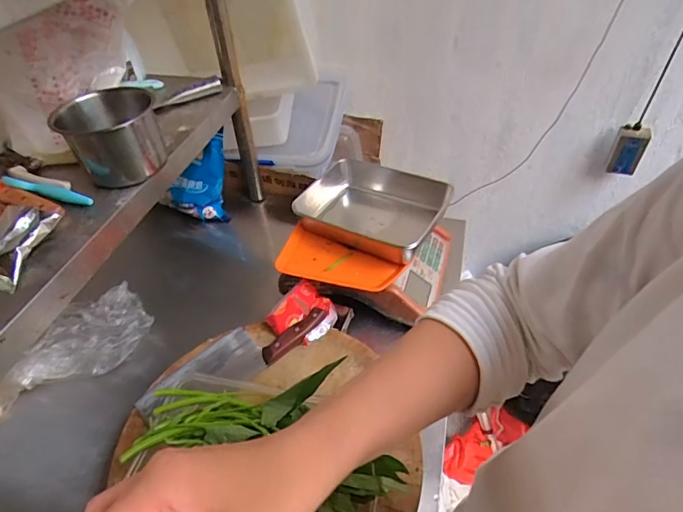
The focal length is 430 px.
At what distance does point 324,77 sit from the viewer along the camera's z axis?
1067mm

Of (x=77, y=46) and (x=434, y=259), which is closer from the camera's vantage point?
(x=77, y=46)

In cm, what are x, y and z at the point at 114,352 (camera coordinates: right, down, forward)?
(-38.9, 16.5, 74.1)

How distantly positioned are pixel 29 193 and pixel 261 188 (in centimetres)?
52.7

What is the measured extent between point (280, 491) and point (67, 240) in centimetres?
50.4

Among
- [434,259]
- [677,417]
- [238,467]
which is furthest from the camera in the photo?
[434,259]

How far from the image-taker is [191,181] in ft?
3.09

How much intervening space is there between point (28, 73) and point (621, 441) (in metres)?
0.74

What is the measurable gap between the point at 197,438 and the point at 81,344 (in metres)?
0.31

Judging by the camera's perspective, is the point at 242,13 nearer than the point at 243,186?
Yes

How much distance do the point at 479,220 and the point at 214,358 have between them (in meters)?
0.94

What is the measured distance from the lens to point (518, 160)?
3.759ft

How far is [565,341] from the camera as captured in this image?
29.9 cm

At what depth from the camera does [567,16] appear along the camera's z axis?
0.90 m

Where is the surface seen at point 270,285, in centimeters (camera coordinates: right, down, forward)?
(-19.9, 8.4, 120.6)

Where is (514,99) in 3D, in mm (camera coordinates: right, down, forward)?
(436, -393, 1083)

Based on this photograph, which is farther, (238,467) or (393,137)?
(393,137)

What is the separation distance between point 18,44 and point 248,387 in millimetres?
538

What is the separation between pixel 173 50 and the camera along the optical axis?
3.356ft

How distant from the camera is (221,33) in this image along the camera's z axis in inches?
30.98

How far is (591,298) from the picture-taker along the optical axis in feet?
0.90

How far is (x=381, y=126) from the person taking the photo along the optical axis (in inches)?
47.78

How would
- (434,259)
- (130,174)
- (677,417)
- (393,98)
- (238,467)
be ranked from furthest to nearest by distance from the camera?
(393,98), (434,259), (130,174), (238,467), (677,417)
